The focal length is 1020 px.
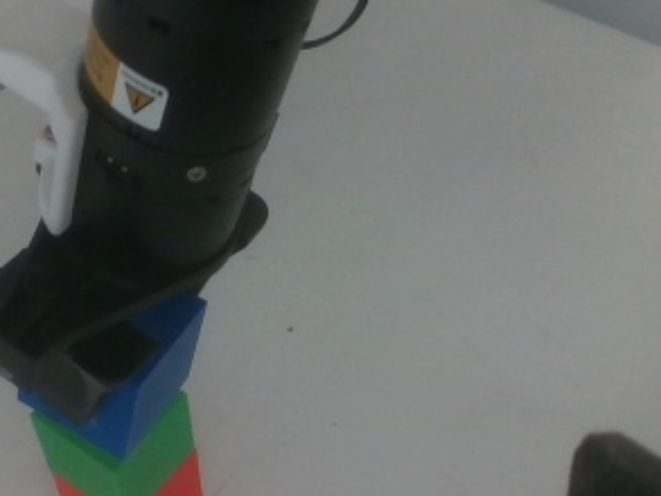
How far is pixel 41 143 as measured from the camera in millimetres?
271

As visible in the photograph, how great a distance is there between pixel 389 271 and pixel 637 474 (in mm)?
533

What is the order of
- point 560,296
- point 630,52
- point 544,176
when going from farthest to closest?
point 630,52, point 544,176, point 560,296

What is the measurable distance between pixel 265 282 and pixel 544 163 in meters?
0.209

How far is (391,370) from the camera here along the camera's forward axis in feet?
1.924

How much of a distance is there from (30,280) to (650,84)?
1.870 feet

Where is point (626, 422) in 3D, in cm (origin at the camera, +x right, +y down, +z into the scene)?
(15.6, 9.3, 56.1)

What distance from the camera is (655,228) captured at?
0.655 metres

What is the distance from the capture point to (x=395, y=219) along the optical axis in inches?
26.37

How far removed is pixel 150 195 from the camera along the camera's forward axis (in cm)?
27.1

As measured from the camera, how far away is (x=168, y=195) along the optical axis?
271 millimetres

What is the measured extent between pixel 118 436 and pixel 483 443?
235 mm

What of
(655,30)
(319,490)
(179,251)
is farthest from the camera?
(655,30)

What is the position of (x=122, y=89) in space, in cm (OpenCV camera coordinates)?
(-5.1, -3.9, 24.9)

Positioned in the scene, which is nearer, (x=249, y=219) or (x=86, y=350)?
(x=86, y=350)

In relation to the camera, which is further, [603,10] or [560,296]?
[603,10]

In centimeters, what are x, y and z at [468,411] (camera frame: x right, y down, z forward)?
(7.5, 8.9, 56.7)

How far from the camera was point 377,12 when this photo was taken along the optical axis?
825mm

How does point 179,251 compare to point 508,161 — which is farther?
point 508,161

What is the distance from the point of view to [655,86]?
0.749 meters

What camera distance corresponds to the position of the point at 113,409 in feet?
1.199

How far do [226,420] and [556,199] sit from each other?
26.3 cm
